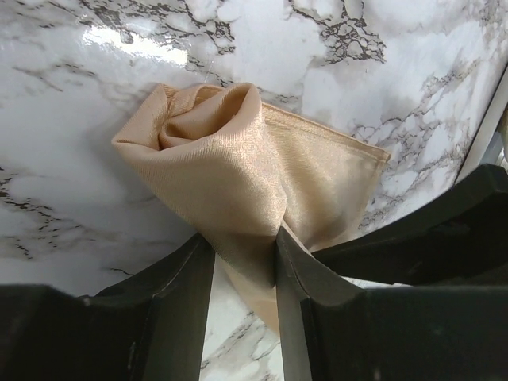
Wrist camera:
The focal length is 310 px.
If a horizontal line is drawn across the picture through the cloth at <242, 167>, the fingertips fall below it.
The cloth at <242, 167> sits 49 millimetres from the gripper's fingertips.
